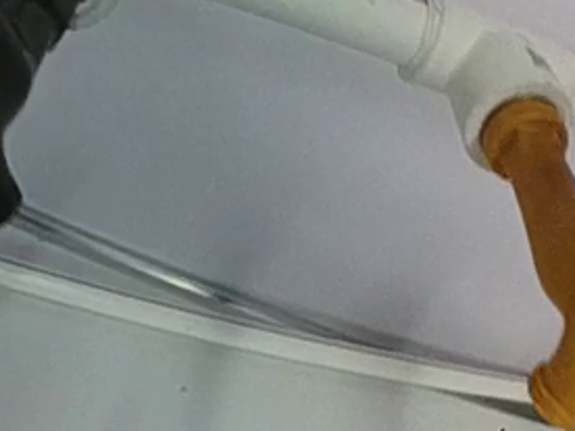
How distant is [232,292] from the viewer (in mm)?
703

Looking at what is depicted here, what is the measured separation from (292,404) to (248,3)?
0.458 meters

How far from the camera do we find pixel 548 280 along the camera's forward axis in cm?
17.9

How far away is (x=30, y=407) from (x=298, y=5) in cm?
39.9

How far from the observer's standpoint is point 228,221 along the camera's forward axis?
665 millimetres

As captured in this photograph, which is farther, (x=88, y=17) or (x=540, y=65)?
(x=540, y=65)

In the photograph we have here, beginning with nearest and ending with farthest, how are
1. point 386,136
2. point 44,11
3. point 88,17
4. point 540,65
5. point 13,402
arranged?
point 44,11, point 88,17, point 540,65, point 13,402, point 386,136

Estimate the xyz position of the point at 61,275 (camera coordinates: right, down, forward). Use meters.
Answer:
(-0.188, 0.053, 0.582)

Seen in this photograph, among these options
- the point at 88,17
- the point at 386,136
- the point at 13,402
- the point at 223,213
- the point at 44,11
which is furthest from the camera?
the point at 223,213

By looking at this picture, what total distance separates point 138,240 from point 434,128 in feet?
0.984

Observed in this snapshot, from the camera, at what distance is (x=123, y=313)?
1.950ft

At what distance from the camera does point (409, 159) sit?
0.611 meters

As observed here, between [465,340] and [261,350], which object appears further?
[465,340]

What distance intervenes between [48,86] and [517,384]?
1.802 feet

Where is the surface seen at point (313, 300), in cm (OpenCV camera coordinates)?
(2.7, 8.5, 71.3)

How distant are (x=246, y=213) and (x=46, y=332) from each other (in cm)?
21.1

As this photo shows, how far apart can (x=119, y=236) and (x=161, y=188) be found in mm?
76

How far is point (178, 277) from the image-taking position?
681 mm

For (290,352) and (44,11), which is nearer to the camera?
(44,11)

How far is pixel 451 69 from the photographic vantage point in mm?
227

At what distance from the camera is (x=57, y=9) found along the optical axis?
16.6 cm

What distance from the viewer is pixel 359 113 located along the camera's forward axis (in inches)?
23.18

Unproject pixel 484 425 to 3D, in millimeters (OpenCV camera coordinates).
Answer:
(198, 208, 679)
